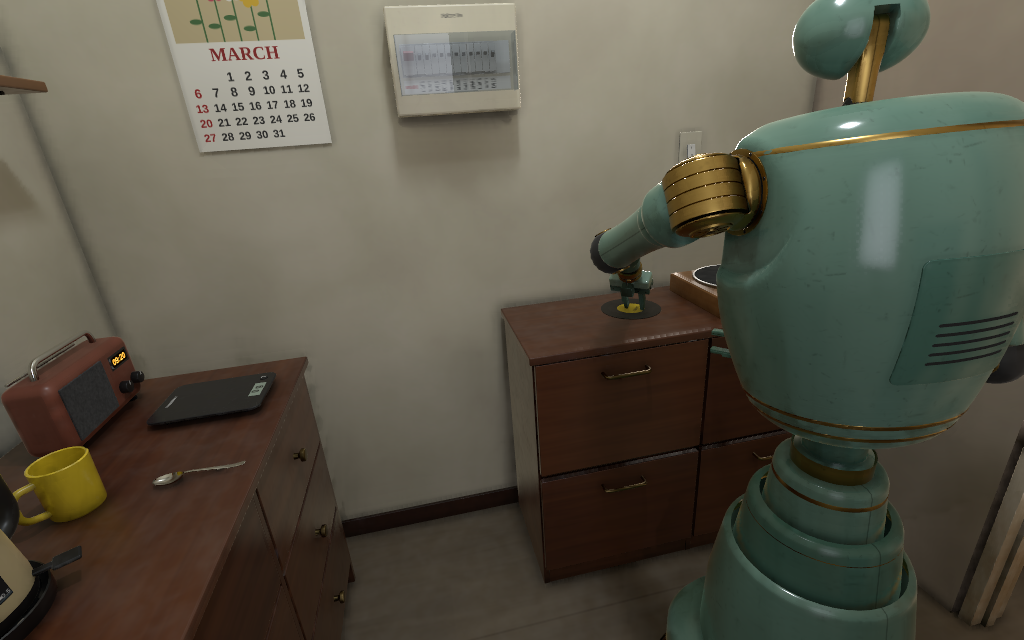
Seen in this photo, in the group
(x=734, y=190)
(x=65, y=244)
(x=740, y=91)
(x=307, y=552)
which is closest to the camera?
(x=734, y=190)

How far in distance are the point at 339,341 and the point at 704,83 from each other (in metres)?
1.33

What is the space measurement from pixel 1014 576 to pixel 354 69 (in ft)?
6.97

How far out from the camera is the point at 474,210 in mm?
1408

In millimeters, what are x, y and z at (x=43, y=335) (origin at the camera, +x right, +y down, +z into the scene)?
(-1046, 35, 1073)

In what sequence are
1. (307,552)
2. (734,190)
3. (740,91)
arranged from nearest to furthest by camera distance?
1. (734,190)
2. (307,552)
3. (740,91)

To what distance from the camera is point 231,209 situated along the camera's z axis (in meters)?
1.27

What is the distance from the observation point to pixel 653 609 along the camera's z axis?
54.10 inches

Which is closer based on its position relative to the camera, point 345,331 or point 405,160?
point 405,160

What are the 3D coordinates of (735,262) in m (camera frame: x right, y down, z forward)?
(0.343, -0.088, 0.737)

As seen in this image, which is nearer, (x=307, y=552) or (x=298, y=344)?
(x=307, y=552)

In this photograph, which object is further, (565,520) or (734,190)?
(565,520)

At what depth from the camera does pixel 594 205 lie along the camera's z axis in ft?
4.85

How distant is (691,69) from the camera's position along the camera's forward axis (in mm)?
1398

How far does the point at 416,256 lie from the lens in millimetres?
1420

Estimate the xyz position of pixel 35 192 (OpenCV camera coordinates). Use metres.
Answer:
(-1.099, -0.294, 1.108)

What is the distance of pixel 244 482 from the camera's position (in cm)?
80.7

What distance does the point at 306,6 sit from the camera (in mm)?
1157

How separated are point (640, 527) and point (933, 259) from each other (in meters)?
1.14

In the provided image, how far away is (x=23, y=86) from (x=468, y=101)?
87.4 cm

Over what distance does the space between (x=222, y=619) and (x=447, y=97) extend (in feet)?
3.78

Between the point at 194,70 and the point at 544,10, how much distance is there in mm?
881

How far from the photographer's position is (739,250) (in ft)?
2.38
